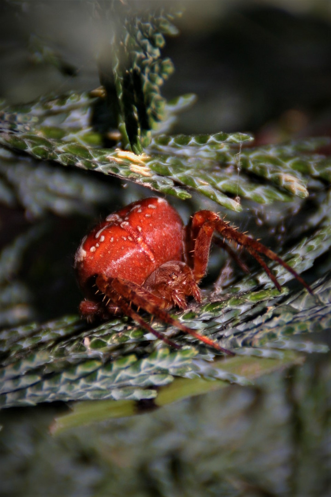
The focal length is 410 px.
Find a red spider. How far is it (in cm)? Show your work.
Pixel: (154, 263)
Opposite edges: (78, 273), (275, 253)
Size in the image = √((275 − 78)² + (273 − 253)²) = 198 px
Actual size ≈ 1.9 cm
Depth = focal length × actual size / size in the image = 410 × 1.9 / 198 = 3.9 cm
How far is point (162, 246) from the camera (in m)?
0.040
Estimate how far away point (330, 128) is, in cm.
4.2
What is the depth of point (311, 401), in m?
0.041
